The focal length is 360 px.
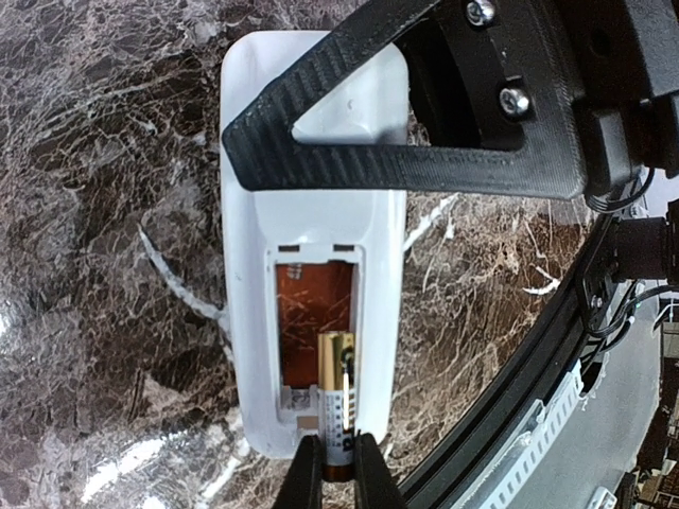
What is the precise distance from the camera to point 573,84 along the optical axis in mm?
61

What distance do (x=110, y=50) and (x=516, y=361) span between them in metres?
0.29

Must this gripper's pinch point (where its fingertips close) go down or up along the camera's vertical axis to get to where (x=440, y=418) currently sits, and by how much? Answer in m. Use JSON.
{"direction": "down", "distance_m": 0.038}

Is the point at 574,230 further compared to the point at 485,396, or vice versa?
the point at 574,230

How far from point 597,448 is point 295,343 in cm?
45.3

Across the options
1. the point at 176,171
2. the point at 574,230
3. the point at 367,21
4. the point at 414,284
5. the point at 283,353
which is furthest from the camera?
the point at 574,230

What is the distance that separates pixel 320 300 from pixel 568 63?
0.281 ft

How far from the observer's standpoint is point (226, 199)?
88 mm

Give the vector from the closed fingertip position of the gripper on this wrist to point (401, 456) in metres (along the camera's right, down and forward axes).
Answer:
(0.036, 0.054, 0.081)

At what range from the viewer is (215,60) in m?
0.13

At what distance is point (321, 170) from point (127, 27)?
0.392 feet

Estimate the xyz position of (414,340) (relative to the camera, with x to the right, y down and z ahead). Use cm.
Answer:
(4.2, 4.3, 17.7)

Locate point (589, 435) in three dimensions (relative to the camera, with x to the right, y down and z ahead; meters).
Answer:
(0.286, 0.198, 0.297)

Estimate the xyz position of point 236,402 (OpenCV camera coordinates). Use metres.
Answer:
(-0.038, 0.059, 0.135)

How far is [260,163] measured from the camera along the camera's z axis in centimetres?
7.6

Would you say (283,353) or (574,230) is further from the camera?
(574,230)

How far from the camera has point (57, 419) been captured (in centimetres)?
10.1

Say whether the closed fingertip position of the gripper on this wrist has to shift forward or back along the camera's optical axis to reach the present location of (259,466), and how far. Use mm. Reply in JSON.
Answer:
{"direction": "forward", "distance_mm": 46}

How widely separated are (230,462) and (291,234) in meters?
0.11

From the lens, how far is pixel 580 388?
0.909ft

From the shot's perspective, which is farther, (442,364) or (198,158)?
(442,364)

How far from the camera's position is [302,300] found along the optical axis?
97mm

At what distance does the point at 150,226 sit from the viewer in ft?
0.40

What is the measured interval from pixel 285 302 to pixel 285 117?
48 mm

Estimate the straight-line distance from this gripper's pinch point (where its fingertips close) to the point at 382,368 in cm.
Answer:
2.7

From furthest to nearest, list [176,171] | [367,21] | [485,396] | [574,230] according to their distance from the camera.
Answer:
[574,230] > [485,396] > [176,171] > [367,21]

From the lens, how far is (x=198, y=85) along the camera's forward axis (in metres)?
0.13
